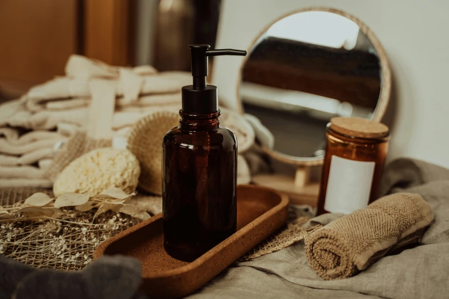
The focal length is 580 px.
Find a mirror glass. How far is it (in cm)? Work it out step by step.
Pixel: (308, 81)
Endpoints: (258, 138), (356, 25)
Size in pixels = sqrt((356 - 258)^2 + (138 - 25)^2) = 150 px
Physical size ≈ 19.1 cm
Distance from the camera = focal length * physical size / size in pixels = 580 * 19.1 / 150 = 73.9 cm
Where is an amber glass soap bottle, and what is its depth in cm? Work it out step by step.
Pixel: (198, 168)
Endpoints: (193, 259), (205, 44)
Size in pixels = sqrt((205 - 193)^2 + (259 - 44)^2) = 215 px
Physical size ≈ 20.3 cm
Distance from the camera = focal length * physical size / size in pixels = 580 * 20.3 / 215 = 54.8 cm
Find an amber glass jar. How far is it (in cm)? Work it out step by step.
Pixel: (351, 164)
Endpoints: (339, 211), (364, 118)
Size in pixels = sqrt((364 - 339)^2 + (211 - 118)^2) = 96 px
Physical size ≈ 10.5 cm
Distance from the camera = focal length * physical size / size in pixels = 580 * 10.5 / 96 = 63.4 cm
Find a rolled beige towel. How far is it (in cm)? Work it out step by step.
Pixel: (367, 235)
Endpoints: (311, 263), (428, 204)
Size in pixels = sqrt((428 - 311)^2 + (263 - 204)^2) = 131 px
Physical size ≈ 12.3 cm
Distance from the camera = focal length * physical size / size in pixels = 580 * 12.3 / 131 = 54.5 cm
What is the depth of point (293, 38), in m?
0.741
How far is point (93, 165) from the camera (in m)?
0.643
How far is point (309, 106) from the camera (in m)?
0.745
